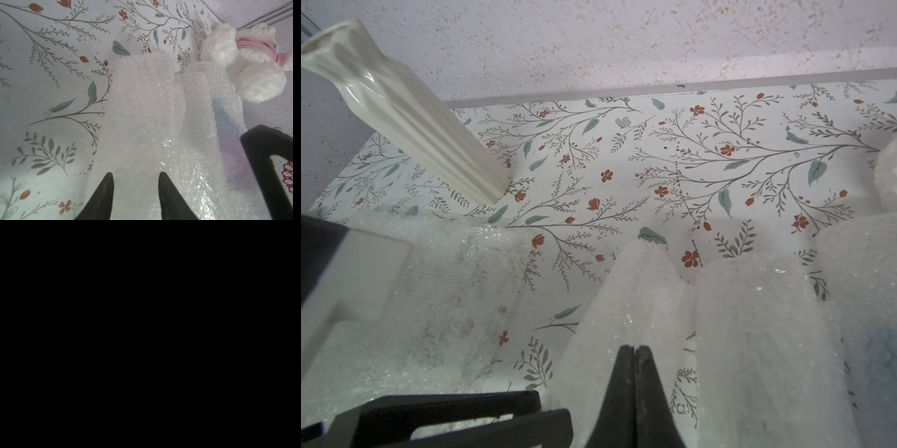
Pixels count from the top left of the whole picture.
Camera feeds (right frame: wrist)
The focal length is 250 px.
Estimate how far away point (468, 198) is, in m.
0.318
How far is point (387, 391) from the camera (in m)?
0.242
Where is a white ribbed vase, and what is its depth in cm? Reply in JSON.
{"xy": [405, 116], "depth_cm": 22.3}
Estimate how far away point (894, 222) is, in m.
0.176
